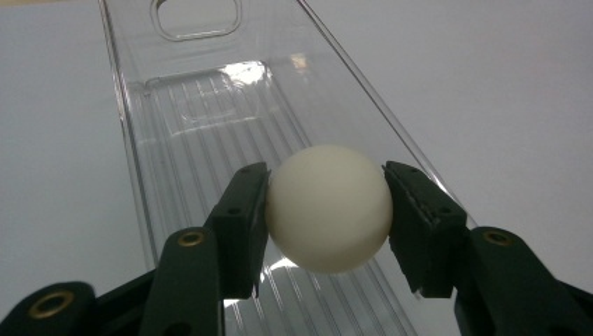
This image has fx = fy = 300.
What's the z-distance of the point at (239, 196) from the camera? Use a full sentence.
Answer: The z-distance from the camera to the point at (239, 196) is 8.2 cm.
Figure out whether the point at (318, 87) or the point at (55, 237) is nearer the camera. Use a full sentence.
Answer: When the point at (55, 237) and the point at (318, 87) are compared by distance to the camera, the closer is the point at (55, 237).
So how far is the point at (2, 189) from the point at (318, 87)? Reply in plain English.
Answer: Straight-line distance, the point at (2, 189) to the point at (318, 87): 20.5 cm.
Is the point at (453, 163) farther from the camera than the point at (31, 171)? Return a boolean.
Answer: true
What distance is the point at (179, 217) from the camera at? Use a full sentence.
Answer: The scene depth at the point at (179, 217) is 16.6 cm.
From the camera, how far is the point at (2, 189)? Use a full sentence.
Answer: Seen from the camera, the point at (2, 189) lies at a depth of 16.3 cm.
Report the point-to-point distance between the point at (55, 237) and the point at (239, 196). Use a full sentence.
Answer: The point at (55, 237) and the point at (239, 196) are 13.2 cm apart.
